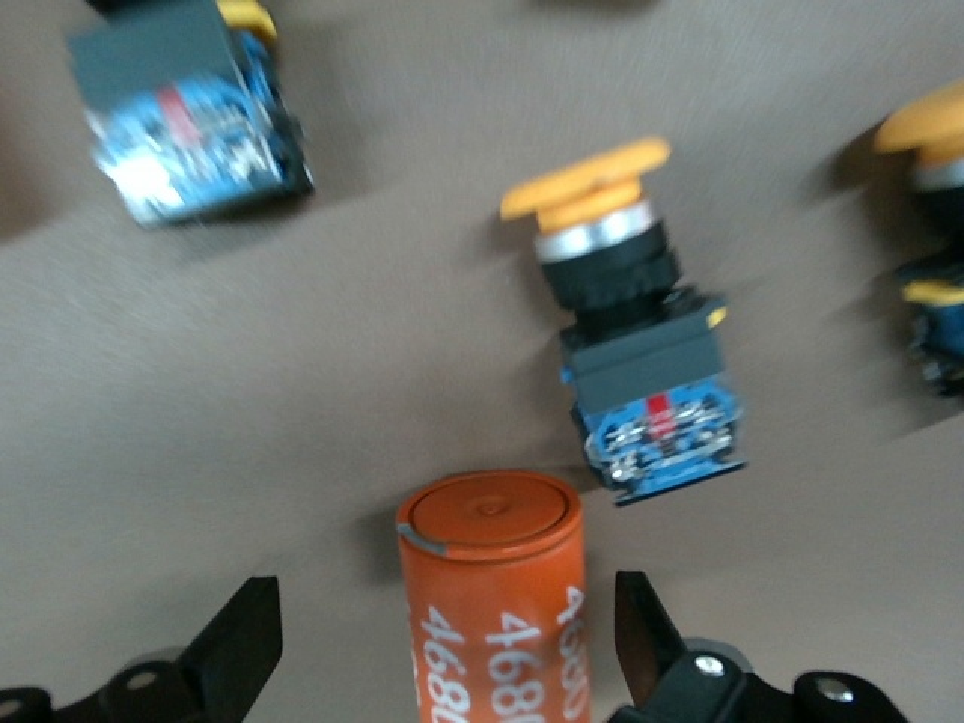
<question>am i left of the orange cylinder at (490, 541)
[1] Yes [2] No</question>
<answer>1</answer>
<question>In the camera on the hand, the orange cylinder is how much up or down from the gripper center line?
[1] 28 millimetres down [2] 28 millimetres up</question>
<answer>2</answer>
